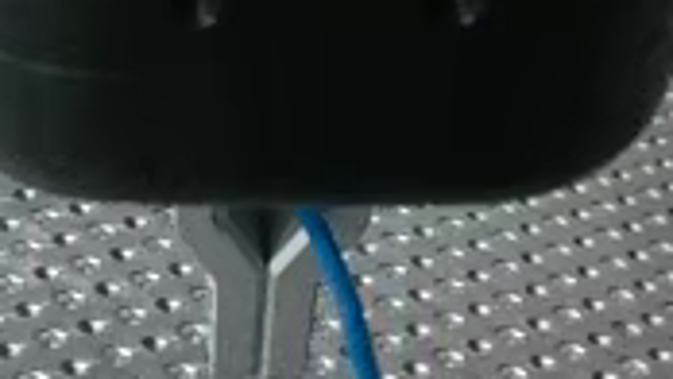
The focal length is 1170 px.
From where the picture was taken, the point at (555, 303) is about 41.6 cm away.
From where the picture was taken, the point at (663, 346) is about 41.0 cm away.
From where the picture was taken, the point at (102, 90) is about 8.7 cm away.
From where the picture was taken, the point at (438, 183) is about 9.7 cm away.
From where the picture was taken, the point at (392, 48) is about 8.7 cm away.
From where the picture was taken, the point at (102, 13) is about 8.2 cm away.
